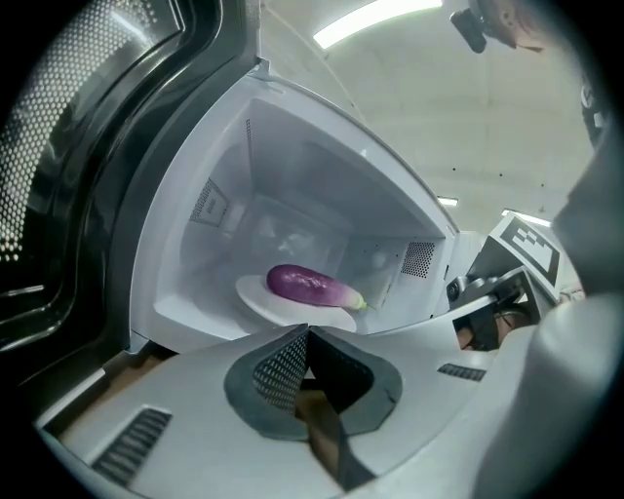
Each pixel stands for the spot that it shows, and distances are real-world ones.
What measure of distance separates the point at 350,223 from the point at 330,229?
0.07 meters

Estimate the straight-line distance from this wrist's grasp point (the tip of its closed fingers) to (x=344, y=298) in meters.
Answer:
0.11

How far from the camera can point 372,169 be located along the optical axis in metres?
0.12

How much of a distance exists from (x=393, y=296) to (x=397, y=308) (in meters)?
0.02

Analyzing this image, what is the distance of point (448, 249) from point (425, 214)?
0.08 meters

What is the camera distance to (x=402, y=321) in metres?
0.19

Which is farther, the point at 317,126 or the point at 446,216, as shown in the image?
the point at 446,216

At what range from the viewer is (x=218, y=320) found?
10.1cm

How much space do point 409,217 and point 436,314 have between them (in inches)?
5.94

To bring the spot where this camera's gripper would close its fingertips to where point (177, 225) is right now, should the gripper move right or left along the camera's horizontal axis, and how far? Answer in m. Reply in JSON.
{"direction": "left", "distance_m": 0.098}

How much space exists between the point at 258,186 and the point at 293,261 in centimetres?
19.5

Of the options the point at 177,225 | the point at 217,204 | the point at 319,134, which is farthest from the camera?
the point at 217,204

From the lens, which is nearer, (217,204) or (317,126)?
(317,126)

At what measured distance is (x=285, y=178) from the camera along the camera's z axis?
21.6cm

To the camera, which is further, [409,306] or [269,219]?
[269,219]

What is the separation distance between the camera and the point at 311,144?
0.12 meters

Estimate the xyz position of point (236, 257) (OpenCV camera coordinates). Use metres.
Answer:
(-0.173, 0.021, 0.315)

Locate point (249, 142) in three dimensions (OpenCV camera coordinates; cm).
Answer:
(-6.6, -11.2, 12.8)

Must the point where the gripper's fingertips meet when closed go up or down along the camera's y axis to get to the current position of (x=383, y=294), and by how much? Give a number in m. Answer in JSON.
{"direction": "down", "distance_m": 0.027}

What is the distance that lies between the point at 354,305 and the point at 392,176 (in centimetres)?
18.3

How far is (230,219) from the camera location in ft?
0.91

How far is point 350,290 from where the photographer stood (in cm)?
21.5

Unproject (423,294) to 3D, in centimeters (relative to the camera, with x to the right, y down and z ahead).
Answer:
(15.7, 6.5, 17.4)

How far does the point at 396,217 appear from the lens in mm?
187

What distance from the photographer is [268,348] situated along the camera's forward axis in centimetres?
6.7

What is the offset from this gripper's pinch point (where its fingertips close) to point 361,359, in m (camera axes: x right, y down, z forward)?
(0.016, 0.000, -0.051)

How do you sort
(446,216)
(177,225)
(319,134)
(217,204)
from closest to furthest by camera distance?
(177,225), (319,134), (446,216), (217,204)
